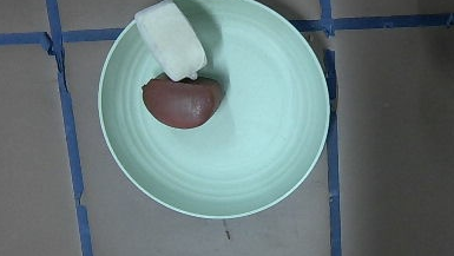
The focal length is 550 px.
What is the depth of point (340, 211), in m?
0.515
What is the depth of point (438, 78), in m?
0.484
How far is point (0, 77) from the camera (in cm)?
49.5
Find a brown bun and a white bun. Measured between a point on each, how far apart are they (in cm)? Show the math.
Brown bun: at (183, 102), depth ≈ 45.2 cm
White bun: at (170, 41), depth ≈ 43.8 cm
Offset in the image plane ≈ 4.8 cm
Depth offset = 45.2 − 43.8 = 1.4 cm
Total distance = √(offset in the image plane² + depth offset²) = √(4.8² + 1.4²) = 5.0 cm
